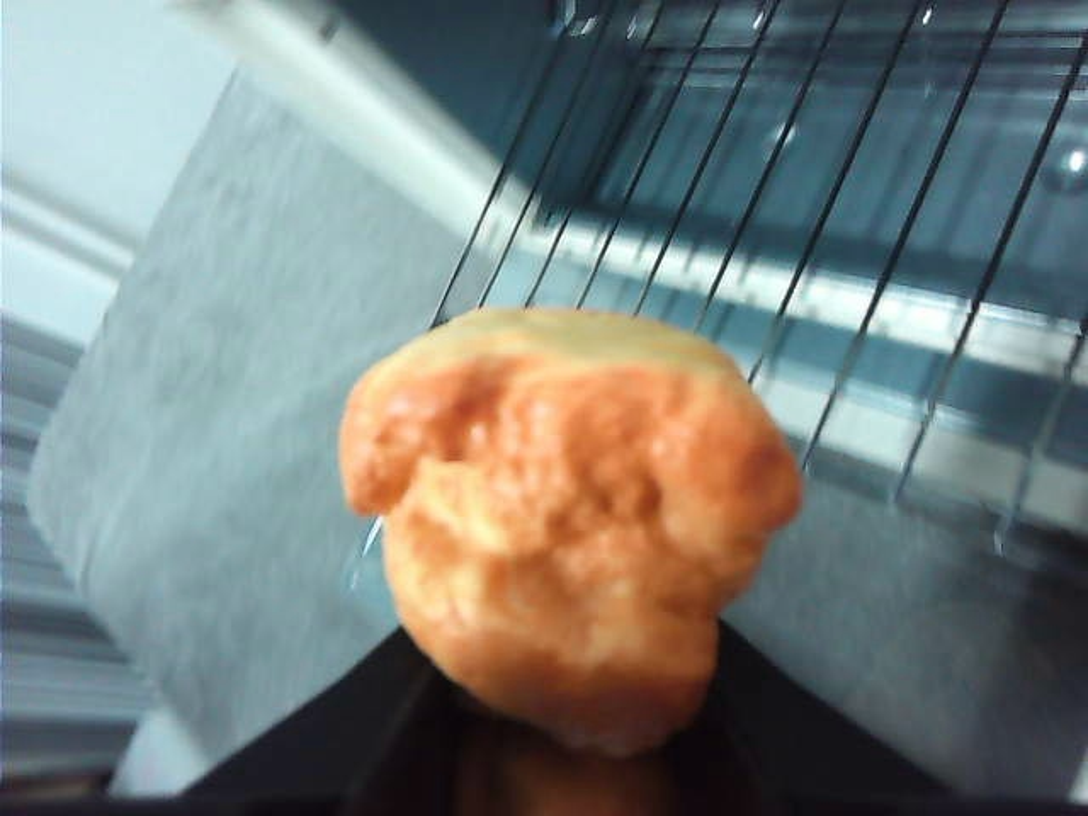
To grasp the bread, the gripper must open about 4.5 cm.
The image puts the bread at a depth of 7.2 cm.
